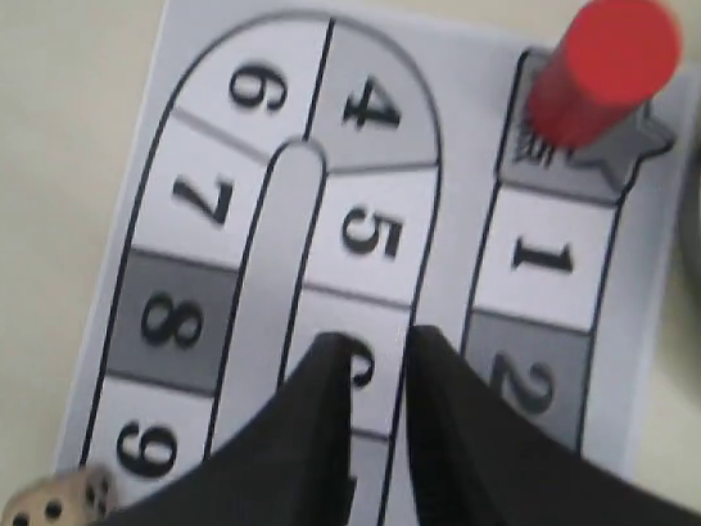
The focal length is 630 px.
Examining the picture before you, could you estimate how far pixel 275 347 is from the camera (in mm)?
245

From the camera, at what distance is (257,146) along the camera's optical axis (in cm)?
25.0

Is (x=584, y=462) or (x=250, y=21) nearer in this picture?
(x=584, y=462)

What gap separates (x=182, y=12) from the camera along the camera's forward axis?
0.26 m

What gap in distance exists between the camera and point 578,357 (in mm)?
239

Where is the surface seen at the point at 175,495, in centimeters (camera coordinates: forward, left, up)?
(6.6, 1.8, -2.3)

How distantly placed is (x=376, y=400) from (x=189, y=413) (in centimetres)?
7.2

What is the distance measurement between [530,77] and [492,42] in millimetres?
21

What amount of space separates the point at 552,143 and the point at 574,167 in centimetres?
1.3

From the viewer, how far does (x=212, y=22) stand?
0.25m

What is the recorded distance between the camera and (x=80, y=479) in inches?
8.84

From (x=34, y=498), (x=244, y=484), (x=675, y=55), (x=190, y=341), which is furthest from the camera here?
(x=190, y=341)

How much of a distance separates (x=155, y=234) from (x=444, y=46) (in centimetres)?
13.6

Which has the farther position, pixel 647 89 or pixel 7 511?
pixel 7 511

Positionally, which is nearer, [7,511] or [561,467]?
[561,467]

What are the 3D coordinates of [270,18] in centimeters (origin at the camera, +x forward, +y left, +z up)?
(25.3, 3.3, 9.9)

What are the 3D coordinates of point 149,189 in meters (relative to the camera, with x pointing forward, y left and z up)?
(0.251, 0.080, 0.029)

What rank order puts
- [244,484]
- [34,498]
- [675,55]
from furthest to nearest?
[34,498] → [675,55] → [244,484]

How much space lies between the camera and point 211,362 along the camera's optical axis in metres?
0.25

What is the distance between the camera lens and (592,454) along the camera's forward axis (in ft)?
0.78

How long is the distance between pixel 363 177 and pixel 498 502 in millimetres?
194

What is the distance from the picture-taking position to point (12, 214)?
25.3 cm

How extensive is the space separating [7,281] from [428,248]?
0.17 meters
